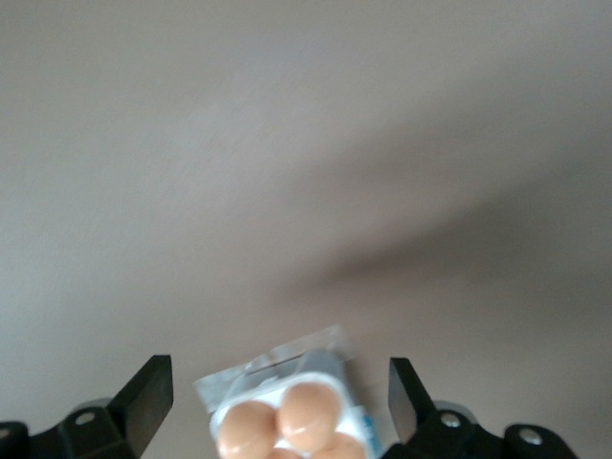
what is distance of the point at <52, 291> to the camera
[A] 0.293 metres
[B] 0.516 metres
[A] 0.293 metres

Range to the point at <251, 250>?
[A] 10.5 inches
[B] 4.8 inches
[A] 10.5 inches

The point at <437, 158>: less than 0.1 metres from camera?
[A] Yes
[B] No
[B] No

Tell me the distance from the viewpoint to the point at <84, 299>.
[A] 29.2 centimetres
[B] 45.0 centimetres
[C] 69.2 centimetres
[A] 29.2 centimetres

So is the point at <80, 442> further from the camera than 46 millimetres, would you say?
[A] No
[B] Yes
[B] Yes

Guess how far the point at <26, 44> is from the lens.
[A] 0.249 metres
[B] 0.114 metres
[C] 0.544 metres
[A] 0.249 metres

